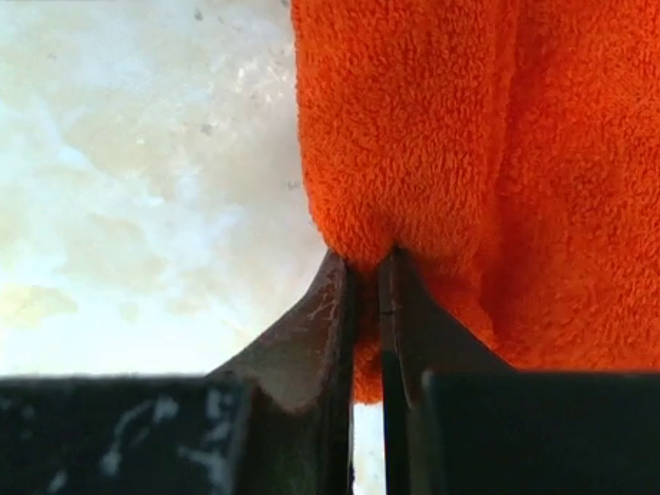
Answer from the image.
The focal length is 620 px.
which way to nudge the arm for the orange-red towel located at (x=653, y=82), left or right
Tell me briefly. The answer is right.
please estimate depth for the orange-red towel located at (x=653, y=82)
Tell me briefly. I'd say 0.145 meters.
